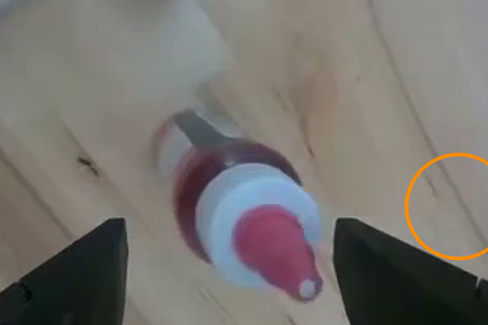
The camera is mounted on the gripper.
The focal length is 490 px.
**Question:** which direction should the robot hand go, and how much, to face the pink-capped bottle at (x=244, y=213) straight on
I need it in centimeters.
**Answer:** right 0.3 centimeters; up 0.4 centimeters

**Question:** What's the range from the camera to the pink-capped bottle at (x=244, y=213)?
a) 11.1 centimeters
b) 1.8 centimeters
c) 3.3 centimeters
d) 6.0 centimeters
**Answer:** a

